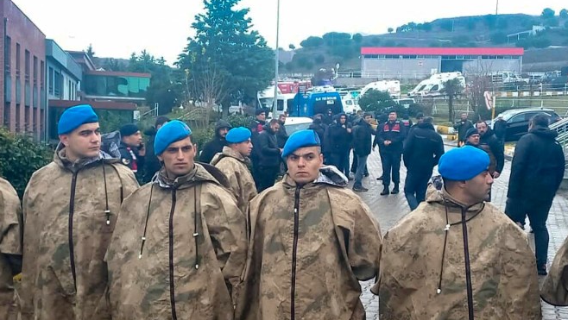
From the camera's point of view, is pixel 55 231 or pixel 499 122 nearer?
pixel 55 231

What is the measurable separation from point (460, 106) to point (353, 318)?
4219 cm

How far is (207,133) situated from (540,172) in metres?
14.9

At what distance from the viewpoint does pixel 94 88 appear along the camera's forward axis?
58282mm

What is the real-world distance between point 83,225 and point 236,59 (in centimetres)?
4481

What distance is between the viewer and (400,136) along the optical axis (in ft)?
51.0

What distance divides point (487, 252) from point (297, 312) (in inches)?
40.0

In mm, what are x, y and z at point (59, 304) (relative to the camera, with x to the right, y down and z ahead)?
(-1291, 834, 4341)

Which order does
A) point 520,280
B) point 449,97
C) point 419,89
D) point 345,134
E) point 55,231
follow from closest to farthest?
point 520,280 < point 55,231 < point 345,134 < point 449,97 < point 419,89

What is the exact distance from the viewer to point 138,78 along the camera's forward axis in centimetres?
5615

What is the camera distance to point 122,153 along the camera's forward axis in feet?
30.8

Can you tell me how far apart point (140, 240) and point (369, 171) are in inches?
695

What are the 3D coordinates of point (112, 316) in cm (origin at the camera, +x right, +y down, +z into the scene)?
(-95, 87, 415)

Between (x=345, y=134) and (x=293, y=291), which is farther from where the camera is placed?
(x=345, y=134)

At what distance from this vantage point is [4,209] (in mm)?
4498

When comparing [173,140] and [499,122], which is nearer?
[173,140]

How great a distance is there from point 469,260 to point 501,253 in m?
0.17

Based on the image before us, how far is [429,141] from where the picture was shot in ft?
39.4

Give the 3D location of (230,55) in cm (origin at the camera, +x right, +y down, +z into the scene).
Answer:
(-343, -680, 4862)

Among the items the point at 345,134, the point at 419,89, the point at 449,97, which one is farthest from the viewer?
the point at 419,89

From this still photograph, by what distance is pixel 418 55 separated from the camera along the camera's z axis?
245ft

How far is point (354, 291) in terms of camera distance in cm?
395

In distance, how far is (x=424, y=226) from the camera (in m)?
3.70
